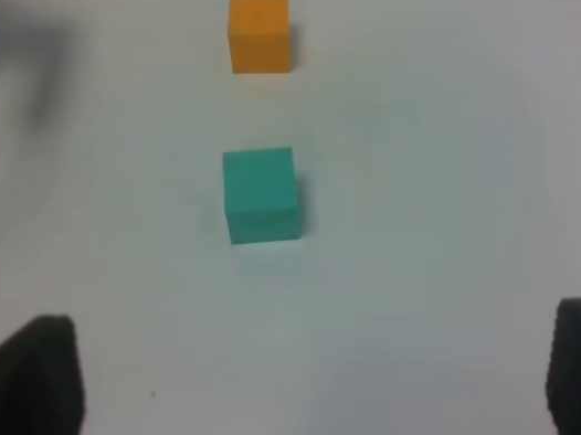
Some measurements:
<question>How far does the arm still need to advance before the fingertips are even with the teal-green cube located at (263, 209)?</question>
<answer>Approximately 23.1 centimeters</answer>
<question>Could you tell me how far to the left or right the teal-green cube located at (263, 209) is from the fingers?</question>
<answer>0.8 centimeters left</answer>
<question>How far apart are the jaw tips and the orange block?</question>
<answer>Approximately 34.4 centimeters</answer>
